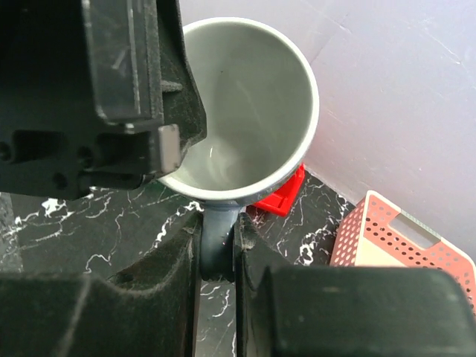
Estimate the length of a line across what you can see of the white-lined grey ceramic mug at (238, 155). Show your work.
True span ≈ 9.2 cm
Edges: (221, 270), (258, 23)
Apparent span = √((258 − 221)² + (270 − 23)²) = 250 px
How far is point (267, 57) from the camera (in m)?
0.124
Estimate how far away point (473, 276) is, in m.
0.490
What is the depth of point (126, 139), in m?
0.057
